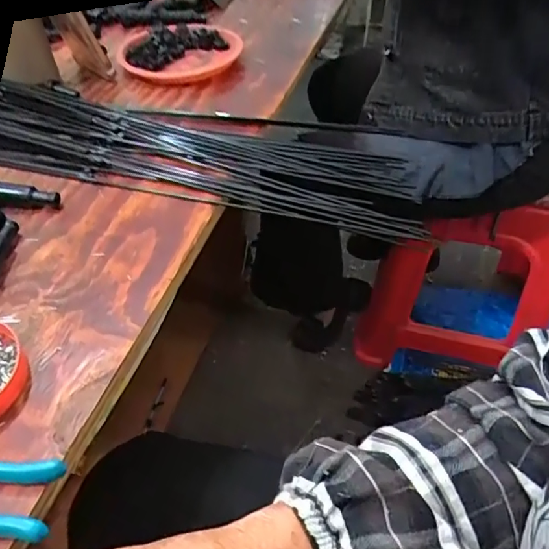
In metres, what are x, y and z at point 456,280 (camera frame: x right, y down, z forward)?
(0.570, 0.019, 1.610)

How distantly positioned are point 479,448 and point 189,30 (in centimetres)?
68.1

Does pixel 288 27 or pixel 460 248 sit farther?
pixel 460 248

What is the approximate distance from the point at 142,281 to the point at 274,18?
0.635 m

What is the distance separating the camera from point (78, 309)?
14.70 inches

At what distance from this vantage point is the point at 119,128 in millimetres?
528

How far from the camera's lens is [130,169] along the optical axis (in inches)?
19.60

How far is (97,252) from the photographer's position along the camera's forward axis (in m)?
0.418

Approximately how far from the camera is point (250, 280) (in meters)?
1.350

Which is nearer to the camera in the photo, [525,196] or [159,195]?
[159,195]

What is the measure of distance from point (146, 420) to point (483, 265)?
42.22 inches

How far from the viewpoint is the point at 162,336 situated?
1.264m

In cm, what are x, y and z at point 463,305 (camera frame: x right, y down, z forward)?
(46.2, 7.5, 125.5)

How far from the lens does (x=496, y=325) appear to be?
127.6 cm

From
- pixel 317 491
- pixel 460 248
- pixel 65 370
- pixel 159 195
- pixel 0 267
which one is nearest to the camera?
pixel 317 491

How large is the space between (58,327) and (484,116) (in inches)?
25.40

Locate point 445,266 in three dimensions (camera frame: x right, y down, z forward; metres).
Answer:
(0.504, -0.024, 1.515)

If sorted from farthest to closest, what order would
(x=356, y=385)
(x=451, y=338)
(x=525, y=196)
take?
(x=356, y=385) → (x=451, y=338) → (x=525, y=196)

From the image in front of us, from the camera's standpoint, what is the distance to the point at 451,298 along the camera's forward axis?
1.243 meters

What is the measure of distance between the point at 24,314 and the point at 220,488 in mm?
215

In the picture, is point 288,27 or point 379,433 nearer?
point 379,433

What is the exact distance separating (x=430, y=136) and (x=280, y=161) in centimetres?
40.7

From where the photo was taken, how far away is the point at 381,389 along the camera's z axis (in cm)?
116.3
